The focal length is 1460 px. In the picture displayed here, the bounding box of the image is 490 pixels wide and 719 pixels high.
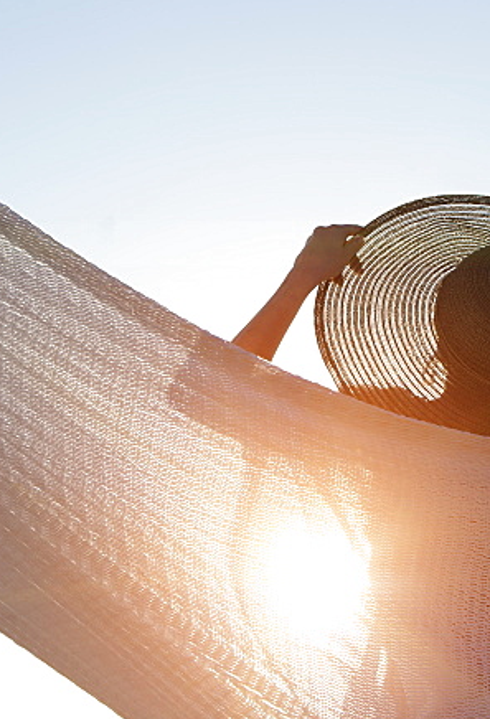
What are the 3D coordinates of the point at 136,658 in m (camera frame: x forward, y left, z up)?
(1.75, 0.13, -0.36)

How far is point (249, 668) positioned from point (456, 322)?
1.93 feet

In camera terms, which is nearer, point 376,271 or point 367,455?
point 367,455

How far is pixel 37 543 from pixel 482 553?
0.52 meters

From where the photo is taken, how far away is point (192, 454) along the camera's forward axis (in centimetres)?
163

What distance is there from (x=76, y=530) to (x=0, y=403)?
18 centimetres

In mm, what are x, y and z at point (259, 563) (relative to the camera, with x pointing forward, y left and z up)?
(1677, -17, -234)

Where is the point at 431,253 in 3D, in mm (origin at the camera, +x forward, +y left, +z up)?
(2064, -262, 149)

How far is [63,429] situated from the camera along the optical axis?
5.37 ft

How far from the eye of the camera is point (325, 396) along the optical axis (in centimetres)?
152

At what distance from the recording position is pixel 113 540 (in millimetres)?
1687

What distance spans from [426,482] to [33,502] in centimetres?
45

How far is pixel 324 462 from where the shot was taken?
1.60m

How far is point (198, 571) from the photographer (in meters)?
1.69

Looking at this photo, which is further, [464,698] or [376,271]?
[376,271]

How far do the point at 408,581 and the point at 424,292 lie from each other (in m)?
0.51

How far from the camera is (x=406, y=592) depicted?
5.50 feet

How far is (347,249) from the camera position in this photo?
2017 millimetres

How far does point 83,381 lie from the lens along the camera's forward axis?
1.61 metres

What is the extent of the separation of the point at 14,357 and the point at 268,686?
1.61 feet
